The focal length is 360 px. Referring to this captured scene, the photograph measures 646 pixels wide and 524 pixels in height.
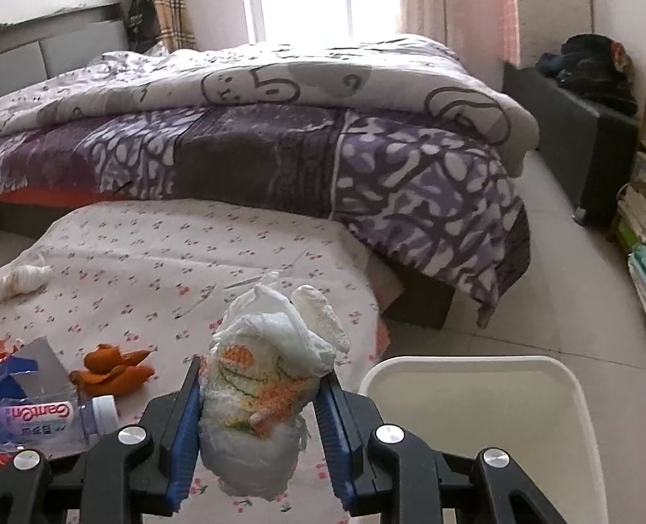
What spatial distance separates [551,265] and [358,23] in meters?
2.074

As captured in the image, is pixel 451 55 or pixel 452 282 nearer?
pixel 452 282

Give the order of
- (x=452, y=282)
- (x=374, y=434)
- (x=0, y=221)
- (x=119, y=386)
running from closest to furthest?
(x=374, y=434) → (x=119, y=386) → (x=452, y=282) → (x=0, y=221)

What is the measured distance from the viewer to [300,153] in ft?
1.605

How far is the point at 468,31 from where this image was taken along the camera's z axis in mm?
1802

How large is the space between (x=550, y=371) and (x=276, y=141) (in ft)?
1.479

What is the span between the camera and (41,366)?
0.238m

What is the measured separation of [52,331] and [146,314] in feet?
0.393

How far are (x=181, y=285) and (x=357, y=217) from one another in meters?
0.261

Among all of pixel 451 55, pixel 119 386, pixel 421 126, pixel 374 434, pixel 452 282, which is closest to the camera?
pixel 374 434

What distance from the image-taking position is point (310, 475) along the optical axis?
0.219m

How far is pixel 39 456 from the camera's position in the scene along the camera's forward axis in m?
0.051

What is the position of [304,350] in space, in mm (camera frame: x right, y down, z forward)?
(-5, 24, 97)

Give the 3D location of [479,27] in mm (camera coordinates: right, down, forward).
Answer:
(1055, -1467, 1764)

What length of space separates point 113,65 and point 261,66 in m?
1.541

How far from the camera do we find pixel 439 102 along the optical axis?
515mm

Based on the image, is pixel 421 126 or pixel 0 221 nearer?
pixel 421 126

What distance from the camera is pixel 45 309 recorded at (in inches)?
13.29

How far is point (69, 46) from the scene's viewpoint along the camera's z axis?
55.96 inches

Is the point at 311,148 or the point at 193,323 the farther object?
the point at 311,148

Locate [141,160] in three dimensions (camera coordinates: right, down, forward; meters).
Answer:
(-0.317, -0.187, 0.567)

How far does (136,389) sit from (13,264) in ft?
1.323

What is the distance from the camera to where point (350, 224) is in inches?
19.85
